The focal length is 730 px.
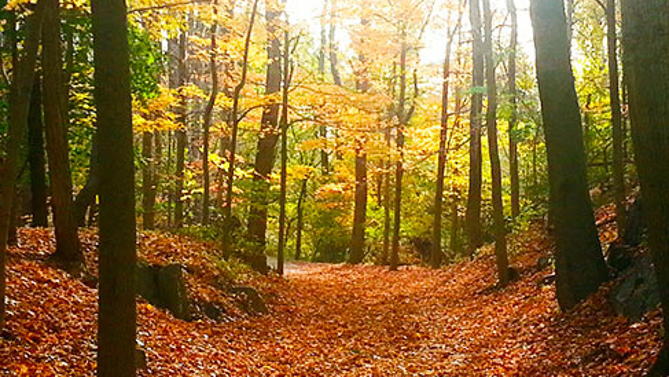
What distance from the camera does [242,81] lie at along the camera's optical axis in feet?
60.5

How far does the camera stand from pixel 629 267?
462 inches

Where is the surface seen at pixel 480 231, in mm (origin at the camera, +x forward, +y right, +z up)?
(24342, 4934, -1429)

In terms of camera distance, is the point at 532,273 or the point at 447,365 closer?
the point at 447,365

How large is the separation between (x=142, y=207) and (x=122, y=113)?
723 inches

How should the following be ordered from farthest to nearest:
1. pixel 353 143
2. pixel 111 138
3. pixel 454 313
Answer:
pixel 353 143 > pixel 454 313 > pixel 111 138

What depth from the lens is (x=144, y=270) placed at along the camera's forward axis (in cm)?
1314

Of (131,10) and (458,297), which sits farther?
(458,297)

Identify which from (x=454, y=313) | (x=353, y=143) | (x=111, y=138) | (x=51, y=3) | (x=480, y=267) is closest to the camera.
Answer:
(x=111, y=138)

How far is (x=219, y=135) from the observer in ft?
86.2

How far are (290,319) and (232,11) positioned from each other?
8109 millimetres

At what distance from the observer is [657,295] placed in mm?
9891

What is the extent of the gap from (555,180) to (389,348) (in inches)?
161

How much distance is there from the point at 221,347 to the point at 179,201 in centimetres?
1950

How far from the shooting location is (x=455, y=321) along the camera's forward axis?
48.4 feet

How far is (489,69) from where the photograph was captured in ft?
58.9

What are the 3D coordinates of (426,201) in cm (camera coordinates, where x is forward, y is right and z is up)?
(3419, 439, -58)

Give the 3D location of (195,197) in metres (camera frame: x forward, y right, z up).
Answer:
(30.08, -5.53, -0.31)

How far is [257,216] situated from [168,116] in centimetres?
473

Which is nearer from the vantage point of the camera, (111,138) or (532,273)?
(111,138)

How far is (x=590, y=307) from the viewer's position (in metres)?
11.3

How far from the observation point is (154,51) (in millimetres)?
17363

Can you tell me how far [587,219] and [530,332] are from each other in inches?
81.8
